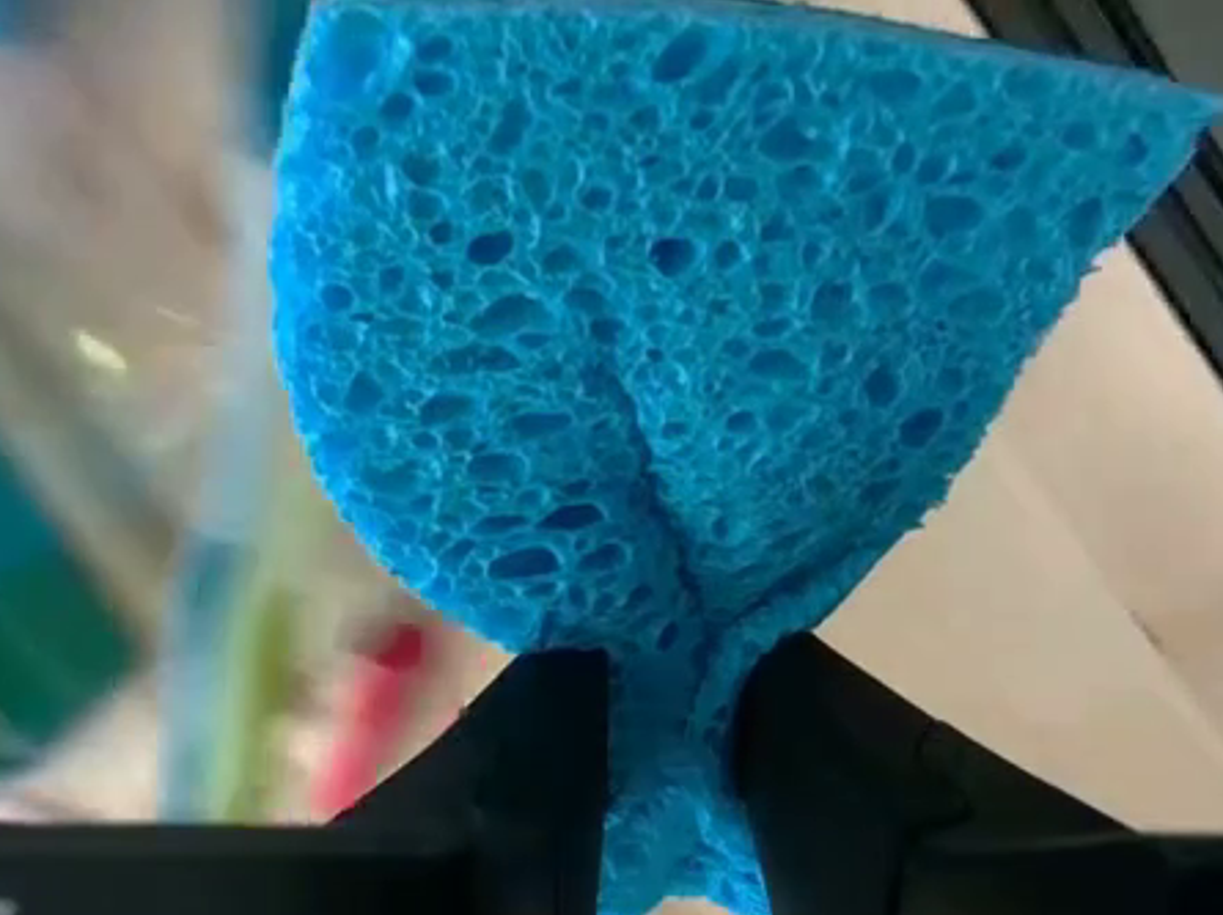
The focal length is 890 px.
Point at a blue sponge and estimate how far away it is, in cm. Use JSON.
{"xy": [691, 237], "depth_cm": 6.6}
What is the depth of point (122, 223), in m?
0.315
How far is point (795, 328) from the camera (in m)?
0.071
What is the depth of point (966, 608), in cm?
27.8
